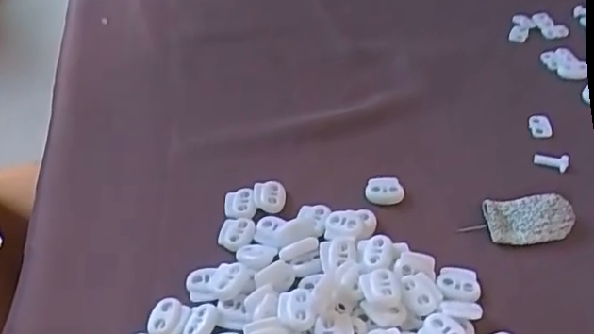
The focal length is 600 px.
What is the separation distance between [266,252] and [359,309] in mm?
59

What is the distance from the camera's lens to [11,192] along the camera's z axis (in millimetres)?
730

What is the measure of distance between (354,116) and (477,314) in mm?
161

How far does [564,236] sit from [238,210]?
0.601ft

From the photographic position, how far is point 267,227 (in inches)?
13.45

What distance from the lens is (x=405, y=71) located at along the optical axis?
0.453 metres

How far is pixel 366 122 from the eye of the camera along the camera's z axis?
1.323 ft

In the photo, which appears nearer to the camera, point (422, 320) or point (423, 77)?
point (422, 320)

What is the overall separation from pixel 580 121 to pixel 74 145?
1.235ft

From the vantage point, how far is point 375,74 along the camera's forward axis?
1.445 ft

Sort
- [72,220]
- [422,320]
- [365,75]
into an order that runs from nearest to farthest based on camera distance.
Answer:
1. [422,320]
2. [365,75]
3. [72,220]

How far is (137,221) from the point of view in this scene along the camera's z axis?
552mm

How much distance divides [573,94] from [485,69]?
68mm

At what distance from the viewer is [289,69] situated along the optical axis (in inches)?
18.32

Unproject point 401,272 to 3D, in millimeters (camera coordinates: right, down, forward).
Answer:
(53, 54, 307)

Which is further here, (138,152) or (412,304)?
(138,152)

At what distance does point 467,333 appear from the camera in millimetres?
287

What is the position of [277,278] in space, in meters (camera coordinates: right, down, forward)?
(-0.010, 0.058, 0.309)

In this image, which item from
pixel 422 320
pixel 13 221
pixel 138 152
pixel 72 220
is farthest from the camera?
pixel 13 221

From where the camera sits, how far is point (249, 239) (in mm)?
340

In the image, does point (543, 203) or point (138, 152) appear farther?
point (138, 152)

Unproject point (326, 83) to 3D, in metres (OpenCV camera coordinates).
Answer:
(0.022, -0.062, 0.447)

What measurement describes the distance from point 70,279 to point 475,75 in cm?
41.9
